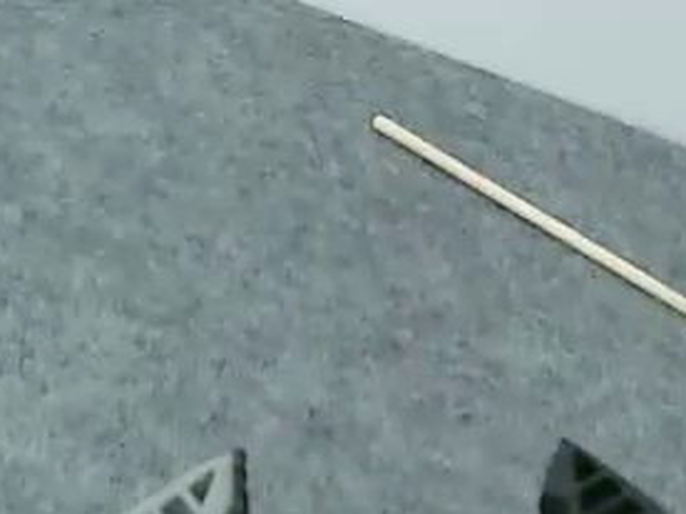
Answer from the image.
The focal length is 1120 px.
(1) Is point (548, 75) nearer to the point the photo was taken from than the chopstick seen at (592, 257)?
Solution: no
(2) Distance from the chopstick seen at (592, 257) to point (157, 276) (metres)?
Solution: approximately 0.172 metres
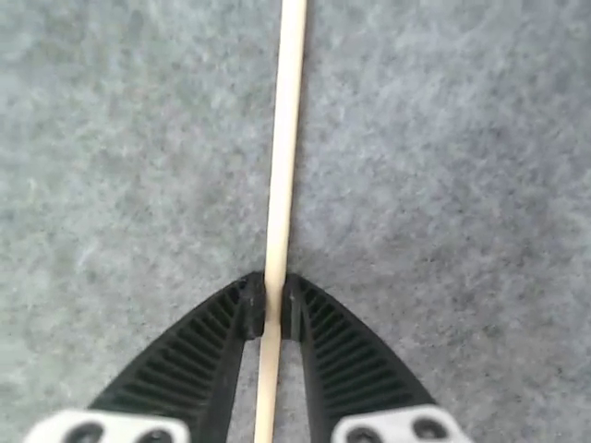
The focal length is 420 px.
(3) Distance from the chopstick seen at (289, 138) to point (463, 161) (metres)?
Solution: approximately 0.047 metres
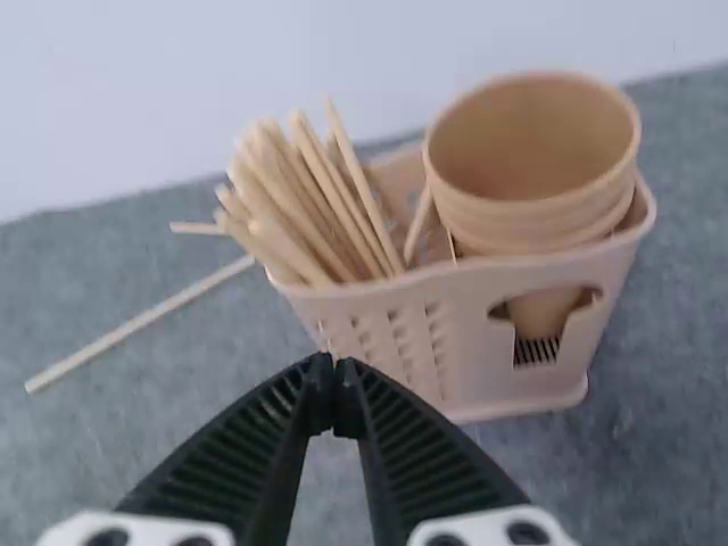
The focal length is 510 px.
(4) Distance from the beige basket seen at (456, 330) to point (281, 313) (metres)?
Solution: approximately 0.191 metres
